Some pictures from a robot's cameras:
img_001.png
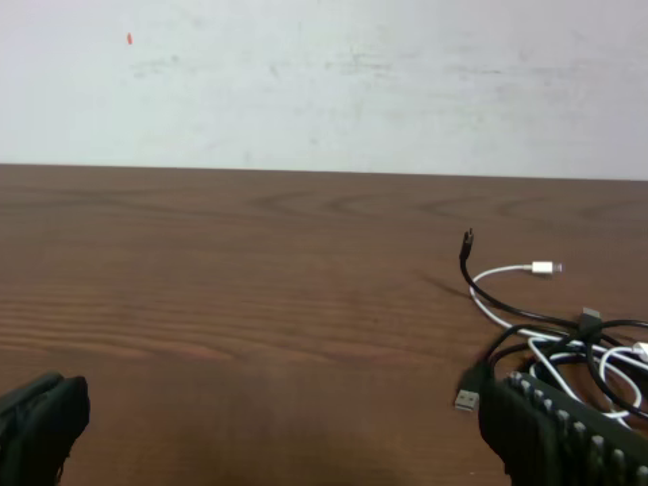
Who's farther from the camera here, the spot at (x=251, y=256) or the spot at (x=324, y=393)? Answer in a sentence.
Of the spot at (x=251, y=256) and the spot at (x=324, y=393), the more remote from the camera is the spot at (x=251, y=256).
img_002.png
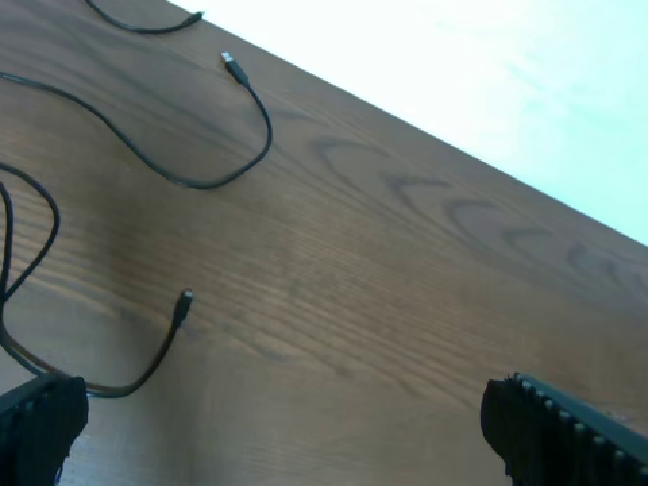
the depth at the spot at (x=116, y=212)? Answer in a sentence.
Along the camera's viewing axis, the spot at (x=116, y=212) is 39.3 cm out.
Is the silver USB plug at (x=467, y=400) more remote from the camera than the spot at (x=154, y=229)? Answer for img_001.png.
No
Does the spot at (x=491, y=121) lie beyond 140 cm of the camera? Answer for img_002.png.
No
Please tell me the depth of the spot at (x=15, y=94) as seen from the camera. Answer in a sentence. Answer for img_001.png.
From the lens, the spot at (x=15, y=94) is about 53.5 cm away.
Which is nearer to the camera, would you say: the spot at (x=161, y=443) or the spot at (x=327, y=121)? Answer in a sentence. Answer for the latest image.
Of the spot at (x=327, y=121) and the spot at (x=161, y=443), the one nearer the lens is the spot at (x=161, y=443).
